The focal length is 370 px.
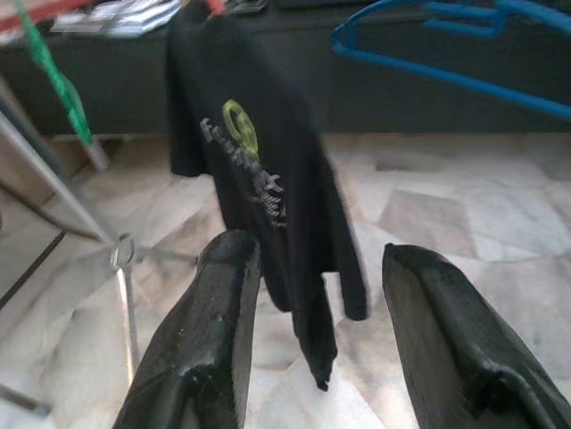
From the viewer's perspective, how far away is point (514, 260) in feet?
3.25

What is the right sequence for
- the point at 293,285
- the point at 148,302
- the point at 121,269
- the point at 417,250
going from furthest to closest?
the point at 148,302 → the point at 121,269 → the point at 293,285 → the point at 417,250

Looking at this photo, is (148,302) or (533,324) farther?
(148,302)

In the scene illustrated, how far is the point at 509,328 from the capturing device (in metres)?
0.06

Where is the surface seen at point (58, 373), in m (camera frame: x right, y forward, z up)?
(-0.577, 0.893, -0.403)

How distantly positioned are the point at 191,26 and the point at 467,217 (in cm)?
102.6

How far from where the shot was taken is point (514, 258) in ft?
3.27

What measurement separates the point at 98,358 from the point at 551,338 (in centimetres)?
110.3

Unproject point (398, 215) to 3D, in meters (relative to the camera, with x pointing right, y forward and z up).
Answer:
(0.357, 1.173, -0.011)

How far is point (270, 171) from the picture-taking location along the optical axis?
1.427 feet

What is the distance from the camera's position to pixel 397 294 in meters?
0.09

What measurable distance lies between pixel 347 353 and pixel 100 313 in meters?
0.69

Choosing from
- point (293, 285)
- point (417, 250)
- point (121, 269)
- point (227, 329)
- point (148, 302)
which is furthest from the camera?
point (148, 302)

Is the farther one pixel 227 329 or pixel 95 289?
pixel 95 289

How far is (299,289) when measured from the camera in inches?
17.43

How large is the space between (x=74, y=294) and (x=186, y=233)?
0.37 m

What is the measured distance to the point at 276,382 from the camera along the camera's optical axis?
82.4cm

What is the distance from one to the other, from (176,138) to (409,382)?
57.9cm

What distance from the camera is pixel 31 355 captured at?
3.075ft

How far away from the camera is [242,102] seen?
0.41 m

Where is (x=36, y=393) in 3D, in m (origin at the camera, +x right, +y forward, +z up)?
(-0.610, 0.862, -0.438)

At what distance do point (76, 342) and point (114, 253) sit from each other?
0.39 meters

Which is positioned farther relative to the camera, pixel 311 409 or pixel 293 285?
pixel 311 409
